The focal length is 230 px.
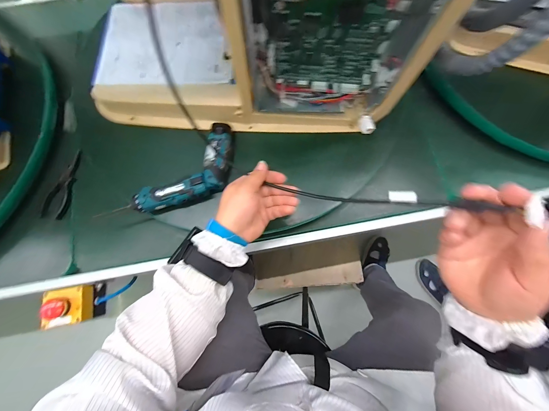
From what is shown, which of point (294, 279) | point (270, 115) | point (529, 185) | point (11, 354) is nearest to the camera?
point (270, 115)

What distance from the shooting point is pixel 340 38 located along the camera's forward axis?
1.117 ft

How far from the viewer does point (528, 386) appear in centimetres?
22.6

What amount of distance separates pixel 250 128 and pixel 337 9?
9.33 inches

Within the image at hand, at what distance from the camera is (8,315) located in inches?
43.67

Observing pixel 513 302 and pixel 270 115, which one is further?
pixel 270 115

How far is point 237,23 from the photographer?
0.927 feet

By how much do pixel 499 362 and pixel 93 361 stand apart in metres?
0.43

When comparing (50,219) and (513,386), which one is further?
(50,219)

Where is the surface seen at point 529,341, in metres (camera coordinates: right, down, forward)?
(0.238, 0.128, 0.216)

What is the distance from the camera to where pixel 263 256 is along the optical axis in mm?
794

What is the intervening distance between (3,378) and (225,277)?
1.63 meters

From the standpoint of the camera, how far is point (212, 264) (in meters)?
0.31

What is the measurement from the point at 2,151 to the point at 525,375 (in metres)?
0.83

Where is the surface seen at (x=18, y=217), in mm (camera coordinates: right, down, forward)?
(-507, 25, 458)

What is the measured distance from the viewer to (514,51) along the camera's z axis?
256mm

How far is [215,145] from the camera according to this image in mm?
431

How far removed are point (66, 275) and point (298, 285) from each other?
62.1cm

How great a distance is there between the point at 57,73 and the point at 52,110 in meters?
0.10

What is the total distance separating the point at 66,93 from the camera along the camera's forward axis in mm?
537

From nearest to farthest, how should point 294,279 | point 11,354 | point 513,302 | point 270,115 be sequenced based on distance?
1. point 513,302
2. point 270,115
3. point 294,279
4. point 11,354

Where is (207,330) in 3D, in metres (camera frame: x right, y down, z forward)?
(-0.089, 0.166, 0.306)

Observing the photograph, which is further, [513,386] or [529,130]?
[529,130]
